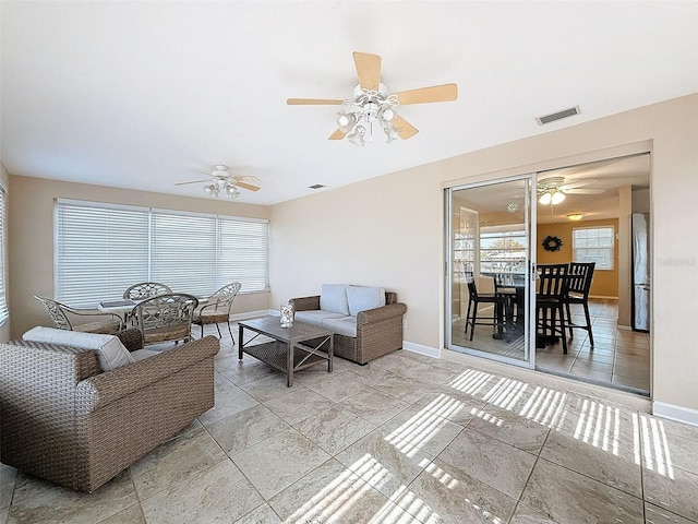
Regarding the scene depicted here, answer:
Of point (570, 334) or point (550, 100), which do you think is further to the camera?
point (570, 334)

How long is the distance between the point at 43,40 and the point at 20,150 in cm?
248

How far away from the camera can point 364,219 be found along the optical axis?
188 inches

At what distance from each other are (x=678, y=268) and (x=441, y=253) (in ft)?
6.81

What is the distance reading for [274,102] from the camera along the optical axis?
7.93ft

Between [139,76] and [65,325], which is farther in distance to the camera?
[65,325]

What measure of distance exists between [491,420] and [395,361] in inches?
56.5

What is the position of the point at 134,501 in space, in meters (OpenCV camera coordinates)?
(-1.13, 1.26, 1.55)

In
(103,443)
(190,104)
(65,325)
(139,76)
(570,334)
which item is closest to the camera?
(103,443)

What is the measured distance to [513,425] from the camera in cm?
229

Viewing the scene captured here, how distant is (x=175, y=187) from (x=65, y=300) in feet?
7.96

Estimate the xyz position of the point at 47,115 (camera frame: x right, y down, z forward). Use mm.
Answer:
(-2625, -1277, 2562)

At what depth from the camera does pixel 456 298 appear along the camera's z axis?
4004mm

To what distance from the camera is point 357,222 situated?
16.1ft

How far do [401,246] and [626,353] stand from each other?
3.17 meters

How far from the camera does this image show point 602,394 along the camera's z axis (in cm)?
274

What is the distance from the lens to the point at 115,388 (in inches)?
62.2

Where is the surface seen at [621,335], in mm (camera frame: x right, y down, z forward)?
(4321, 1169, 4676)

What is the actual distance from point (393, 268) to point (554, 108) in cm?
257

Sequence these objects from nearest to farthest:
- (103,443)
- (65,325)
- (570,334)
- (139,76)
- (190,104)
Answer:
(103,443) → (139,76) → (190,104) → (65,325) → (570,334)

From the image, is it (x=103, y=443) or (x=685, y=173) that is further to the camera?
(x=685, y=173)

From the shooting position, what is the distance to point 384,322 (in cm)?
379

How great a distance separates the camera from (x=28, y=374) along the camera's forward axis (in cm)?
161
